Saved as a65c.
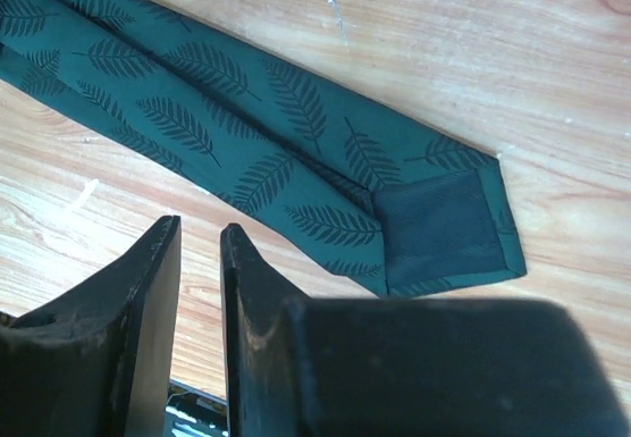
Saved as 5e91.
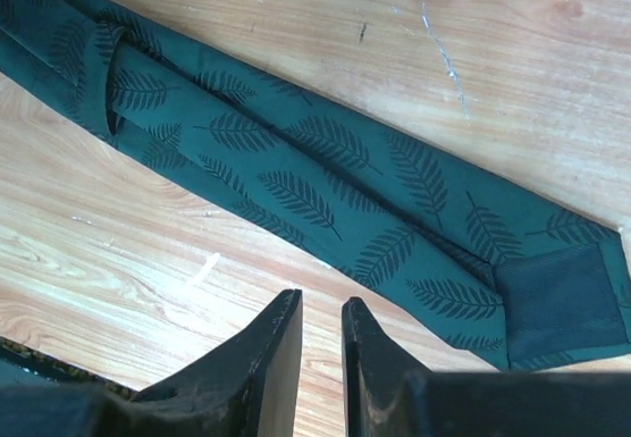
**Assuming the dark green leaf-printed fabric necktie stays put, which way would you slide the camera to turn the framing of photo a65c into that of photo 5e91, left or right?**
Left.

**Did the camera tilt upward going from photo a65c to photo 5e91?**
Yes.

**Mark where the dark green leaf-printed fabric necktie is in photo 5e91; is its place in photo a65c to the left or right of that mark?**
Left.

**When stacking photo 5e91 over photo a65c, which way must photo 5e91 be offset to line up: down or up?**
Up.

